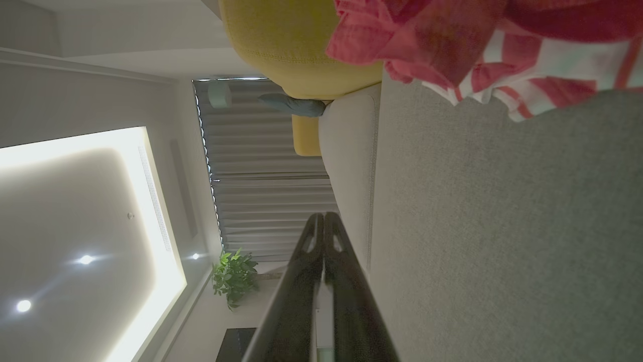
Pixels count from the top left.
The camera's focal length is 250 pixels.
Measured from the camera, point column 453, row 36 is 0.090 m away.
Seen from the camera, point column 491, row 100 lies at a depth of 0.150 m.
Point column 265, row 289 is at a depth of 3.860 m.
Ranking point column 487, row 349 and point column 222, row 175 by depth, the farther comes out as point column 222, row 175.
